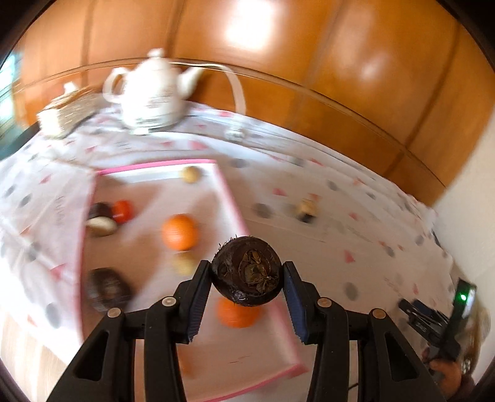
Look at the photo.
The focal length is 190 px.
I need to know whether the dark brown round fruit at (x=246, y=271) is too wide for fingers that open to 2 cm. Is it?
yep

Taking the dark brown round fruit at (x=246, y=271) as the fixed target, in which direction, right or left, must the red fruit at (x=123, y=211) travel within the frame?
right

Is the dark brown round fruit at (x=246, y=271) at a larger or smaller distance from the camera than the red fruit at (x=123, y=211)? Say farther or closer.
closer

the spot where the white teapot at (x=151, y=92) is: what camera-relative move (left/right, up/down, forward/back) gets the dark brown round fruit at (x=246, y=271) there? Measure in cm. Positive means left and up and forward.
[+19.0, +27.9, +18.9]

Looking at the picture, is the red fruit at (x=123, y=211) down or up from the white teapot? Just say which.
down

